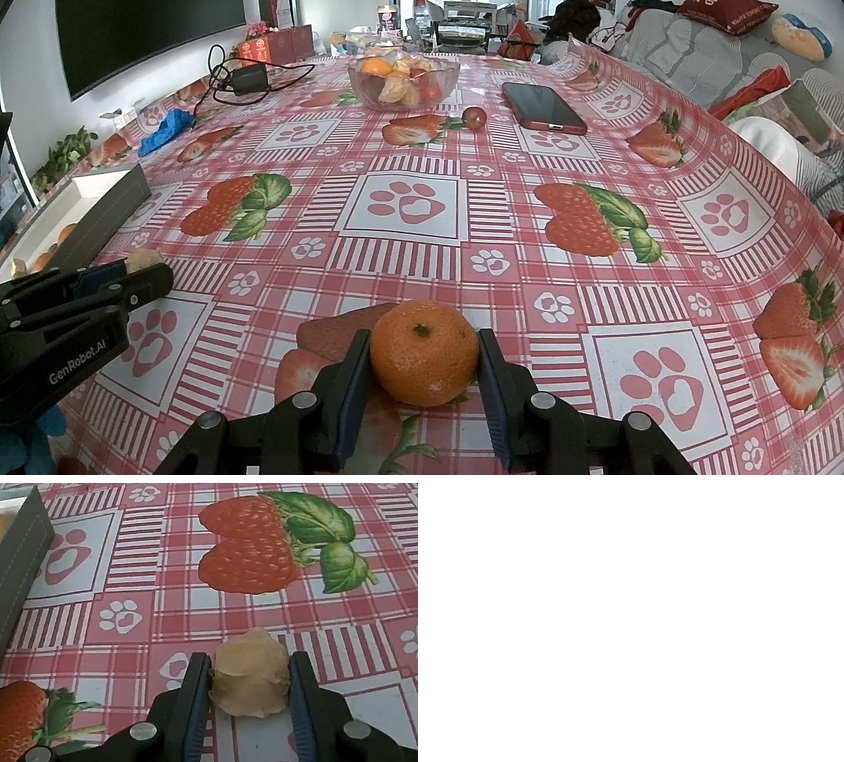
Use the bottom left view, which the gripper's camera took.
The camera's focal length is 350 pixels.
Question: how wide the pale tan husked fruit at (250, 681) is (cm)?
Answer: 2.4 centimeters

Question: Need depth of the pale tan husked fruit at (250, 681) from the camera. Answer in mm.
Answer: 104 millimeters

